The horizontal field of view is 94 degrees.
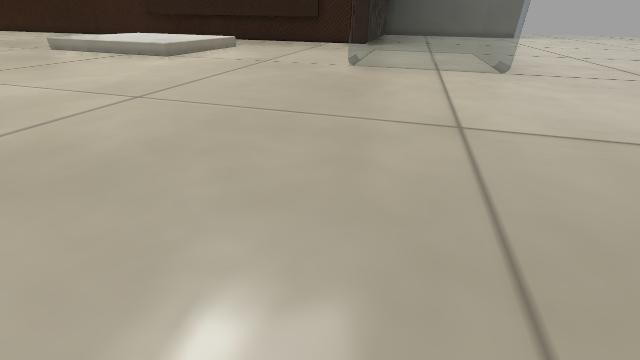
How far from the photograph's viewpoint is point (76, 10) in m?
1.61

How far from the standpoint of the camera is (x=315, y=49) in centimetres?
106.4

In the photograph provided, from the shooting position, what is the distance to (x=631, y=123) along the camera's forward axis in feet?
1.13

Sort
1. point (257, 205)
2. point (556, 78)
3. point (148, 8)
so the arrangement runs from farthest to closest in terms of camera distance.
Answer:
point (148, 8)
point (556, 78)
point (257, 205)

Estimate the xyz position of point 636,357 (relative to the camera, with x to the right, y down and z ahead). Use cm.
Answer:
(11.0, 6.2, 10.5)

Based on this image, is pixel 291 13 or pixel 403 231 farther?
pixel 291 13

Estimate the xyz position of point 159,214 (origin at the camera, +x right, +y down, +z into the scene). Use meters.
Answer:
(-0.093, 0.020, 0.176)

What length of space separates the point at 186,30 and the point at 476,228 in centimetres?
170.4

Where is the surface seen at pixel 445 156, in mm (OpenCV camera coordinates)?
(106, -20, 255)

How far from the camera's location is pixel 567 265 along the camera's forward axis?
5.64 inches

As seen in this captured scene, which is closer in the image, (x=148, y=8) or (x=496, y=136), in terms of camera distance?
(x=496, y=136)

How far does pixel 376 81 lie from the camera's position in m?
0.55

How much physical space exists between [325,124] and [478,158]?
15.2 centimetres

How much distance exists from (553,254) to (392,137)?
0.17 meters

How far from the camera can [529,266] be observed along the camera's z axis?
0.14m

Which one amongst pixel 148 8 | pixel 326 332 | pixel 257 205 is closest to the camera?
pixel 326 332

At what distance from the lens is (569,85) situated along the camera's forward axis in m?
0.54

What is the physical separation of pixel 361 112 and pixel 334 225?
23.1 centimetres

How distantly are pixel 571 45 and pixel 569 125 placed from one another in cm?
149.0

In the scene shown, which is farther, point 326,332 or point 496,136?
point 496,136

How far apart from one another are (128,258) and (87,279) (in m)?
0.02

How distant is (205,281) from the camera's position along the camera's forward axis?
0.433ft

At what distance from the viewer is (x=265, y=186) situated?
0.676 feet
